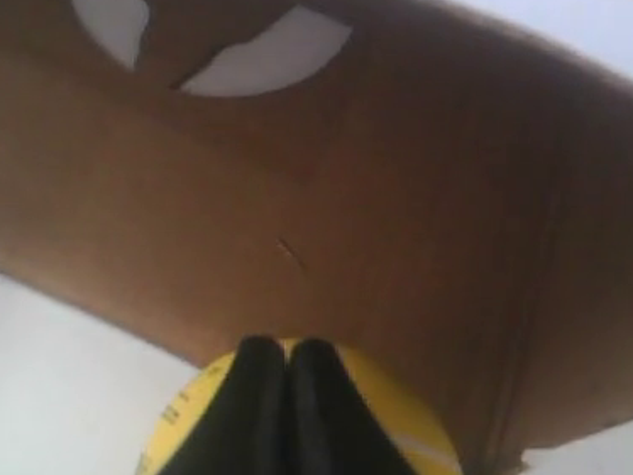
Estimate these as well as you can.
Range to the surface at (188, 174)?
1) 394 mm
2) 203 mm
2
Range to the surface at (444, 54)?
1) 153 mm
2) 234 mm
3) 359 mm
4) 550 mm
2
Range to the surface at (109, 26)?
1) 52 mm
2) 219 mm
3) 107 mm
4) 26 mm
2
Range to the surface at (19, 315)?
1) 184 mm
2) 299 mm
1
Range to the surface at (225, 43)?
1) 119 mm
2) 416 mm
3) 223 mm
3
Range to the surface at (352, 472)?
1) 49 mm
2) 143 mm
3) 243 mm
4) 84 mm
4
